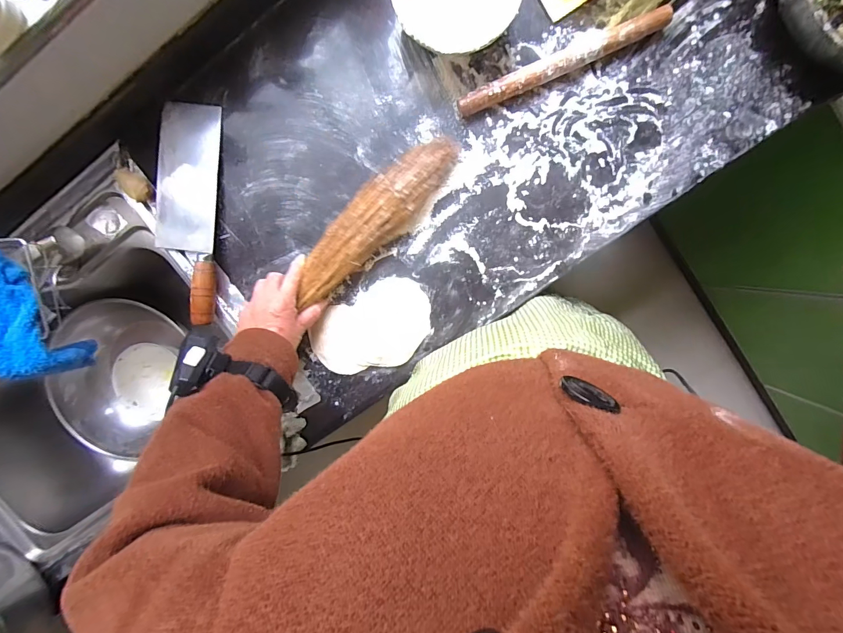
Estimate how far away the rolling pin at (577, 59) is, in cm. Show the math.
Edges: (458, 110), (672, 10)
True size ≈ 30.7 cm
Size in pixels = √((672 − 458)² + (110 − 10)²) = 236 px
Focal length ≈ 370 px
Distance = focal length × true size ÷ size in pixels = 370 × 30.7 ÷ 236 = 48.1 cm
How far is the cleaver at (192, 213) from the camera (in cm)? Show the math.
Edges: (199, 104), (192, 324)
True size ≈ 31.4 cm
Size in pixels = √((199 − 192)² + (324 − 104)²) = 220 px
Distance = focal length × true size ÷ size in pixels = 370 × 31.4 ÷ 220 = 52.8 cm
